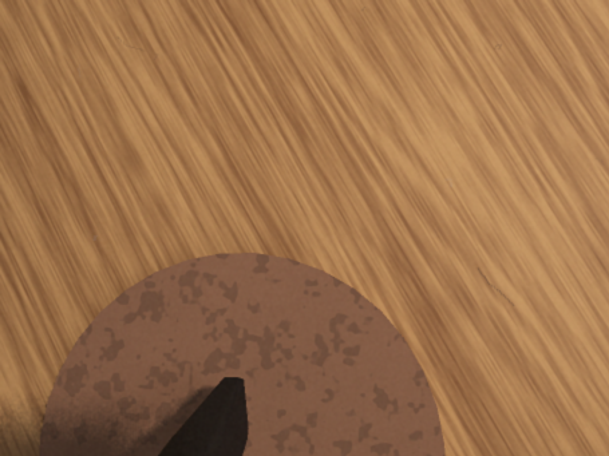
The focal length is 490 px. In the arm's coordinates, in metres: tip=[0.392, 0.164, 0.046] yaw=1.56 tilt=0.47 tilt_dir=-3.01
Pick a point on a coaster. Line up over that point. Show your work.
Coaster: at (297, 369)
Spot straight below the gripper: (497, 397)
Offset right in the picture ≈ -0.044 m
Offset up in the picture ≈ 0.007 m
Picture right, in the arm's axes = (cos(yaw), sin(yaw)) = (cos(1.56), sin(1.56)) = (0.011, 1.000)
Picture up, in the arm's axes = (-sin(yaw), cos(yaw)) = (-1.000, 0.011)
Move = offset right × picture right + offset up × picture up = -0.044 × (0.011, 1.000) + 0.007 × (-1.000, 0.011) = (-0.007, -0.044) m
New position = tip + move = (0.392, 0.164) + (-0.007, -0.044) = (0.385, 0.120) m
Distance to move = √((-0.007)² + (-0.044)²) = 0.045 m
Lined up before moving (within 0.02 m)? 0.045 ≥ 0.02, so no
